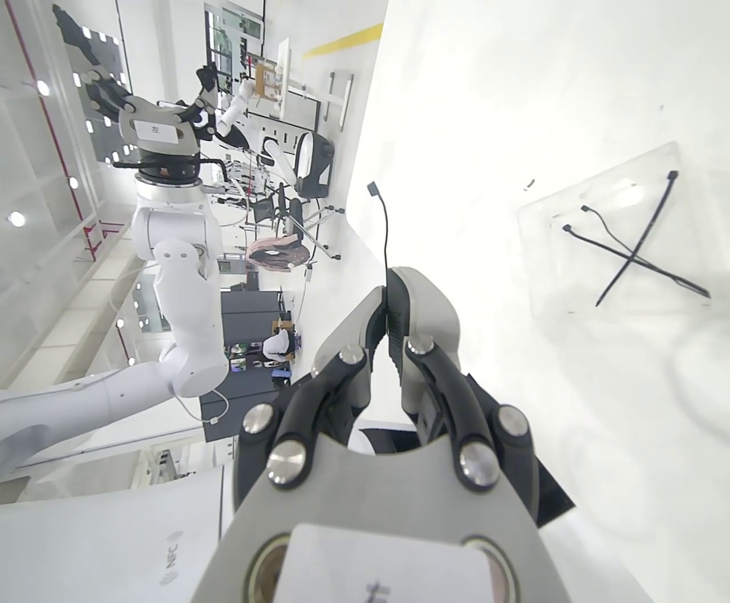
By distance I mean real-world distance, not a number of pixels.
<question>distance between the spot at (577, 157) and the spot at (255, 437)?</question>
<answer>27.8cm</answer>
<question>Looking from the camera, how much further away is the spot at (308, 30) than the spot at (635, 480)?</question>
<answer>332.4cm</answer>
<question>Can you tell how far the spot at (577, 157) is from the camera?</question>
<answer>20.9cm</answer>
<question>Which one's further back, the spot at (190, 219) or the spot at (471, 438)?</question>
<answer>the spot at (190, 219)</answer>
<question>Is the spot at (314, 271) or is the spot at (255, 437) the farther one from the camera?</question>
<answer>the spot at (314, 271)</answer>
<question>Distance between the spot at (190, 219) and the spot at (308, 30) please</question>
<answer>465.9cm</answer>
